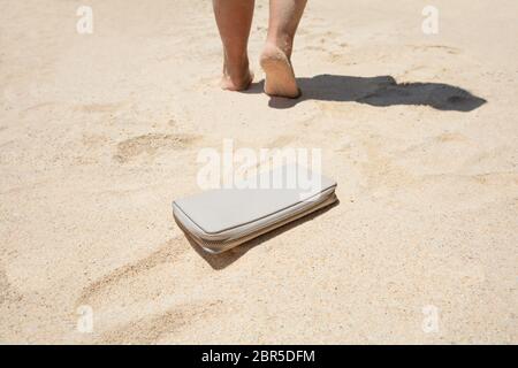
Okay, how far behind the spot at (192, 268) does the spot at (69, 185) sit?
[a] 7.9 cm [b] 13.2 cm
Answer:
b
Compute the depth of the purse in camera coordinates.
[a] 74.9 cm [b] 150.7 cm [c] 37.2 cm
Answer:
a
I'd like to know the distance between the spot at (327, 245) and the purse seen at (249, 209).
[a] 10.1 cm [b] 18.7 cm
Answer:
a
